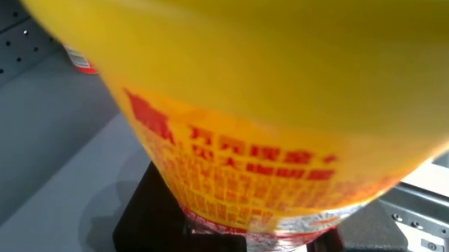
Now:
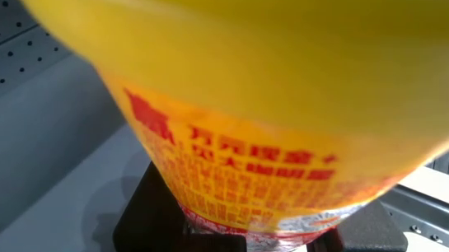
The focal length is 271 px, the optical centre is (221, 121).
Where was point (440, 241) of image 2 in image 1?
[420, 227]
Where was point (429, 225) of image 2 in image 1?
[410, 212]
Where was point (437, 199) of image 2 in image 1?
[416, 187]
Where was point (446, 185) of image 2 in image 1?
[424, 172]
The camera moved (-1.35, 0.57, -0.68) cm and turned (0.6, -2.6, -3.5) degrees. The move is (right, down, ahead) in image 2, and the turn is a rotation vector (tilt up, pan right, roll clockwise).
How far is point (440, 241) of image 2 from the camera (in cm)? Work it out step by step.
Match in image 1: (420, 227)
Lens distortion: small
Without the rotation = (420, 227) rotated by (-0.6, 2.6, 3.5) degrees = (433, 247)
Shift in x = 433 - 440 = -7 px, too small to triangulate
Depth ≈ 36.6 cm
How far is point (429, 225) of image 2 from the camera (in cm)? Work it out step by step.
Match in image 1: (410, 212)
Lens distortion: small
Without the rotation = (410, 212) rotated by (-0.6, 2.6, 3.5) degrees = (423, 230)
Shift in x = 423 - 429 = -6 px, too small to triangulate
Depth ≈ 38.5 cm
